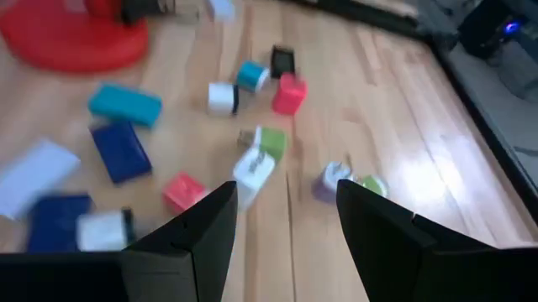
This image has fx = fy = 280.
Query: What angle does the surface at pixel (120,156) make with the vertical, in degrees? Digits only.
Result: 89
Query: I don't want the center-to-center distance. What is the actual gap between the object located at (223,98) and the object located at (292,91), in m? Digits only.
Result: 0.050
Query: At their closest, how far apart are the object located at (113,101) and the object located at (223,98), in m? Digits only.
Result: 0.047
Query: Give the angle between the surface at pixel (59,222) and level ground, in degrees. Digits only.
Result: 1
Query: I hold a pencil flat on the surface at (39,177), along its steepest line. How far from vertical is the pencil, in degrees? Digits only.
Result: 87
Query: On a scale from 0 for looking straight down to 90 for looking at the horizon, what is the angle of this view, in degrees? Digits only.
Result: 39
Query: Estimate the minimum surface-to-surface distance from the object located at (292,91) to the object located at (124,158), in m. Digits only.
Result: 0.164
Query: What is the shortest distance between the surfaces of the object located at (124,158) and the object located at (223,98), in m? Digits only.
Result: 0.082
